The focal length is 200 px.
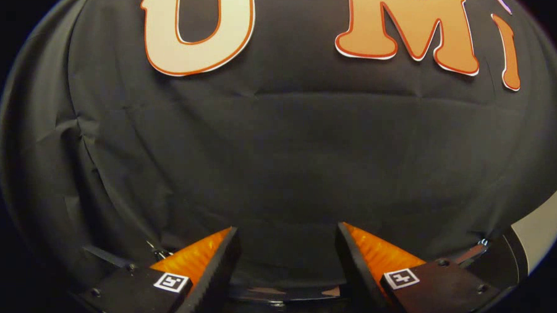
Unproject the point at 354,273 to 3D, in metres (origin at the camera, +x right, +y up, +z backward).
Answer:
(0.041, -0.077, -0.087)

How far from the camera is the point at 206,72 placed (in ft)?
1.164

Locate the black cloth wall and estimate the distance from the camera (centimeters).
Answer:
(283, 157), 42.0 centimeters

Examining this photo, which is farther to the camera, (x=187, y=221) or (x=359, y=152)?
(x=187, y=221)

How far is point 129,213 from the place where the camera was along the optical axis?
1.697 ft

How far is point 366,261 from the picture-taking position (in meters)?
0.090

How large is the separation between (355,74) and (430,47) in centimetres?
19.7

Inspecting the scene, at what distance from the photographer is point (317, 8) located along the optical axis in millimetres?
257

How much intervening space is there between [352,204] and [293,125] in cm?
26.2

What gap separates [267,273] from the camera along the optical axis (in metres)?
0.634

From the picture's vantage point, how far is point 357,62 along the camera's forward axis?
303 millimetres

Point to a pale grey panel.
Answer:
(544, 225)

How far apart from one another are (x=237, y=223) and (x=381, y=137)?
459 mm

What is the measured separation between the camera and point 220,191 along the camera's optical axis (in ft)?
1.630

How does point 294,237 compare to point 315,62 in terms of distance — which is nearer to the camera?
point 315,62

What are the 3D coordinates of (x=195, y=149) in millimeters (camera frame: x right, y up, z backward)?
(-201, 17, -450)

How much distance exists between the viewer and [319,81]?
13.14 inches

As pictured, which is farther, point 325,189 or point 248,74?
point 325,189

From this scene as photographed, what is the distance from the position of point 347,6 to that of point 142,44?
18.96 inches
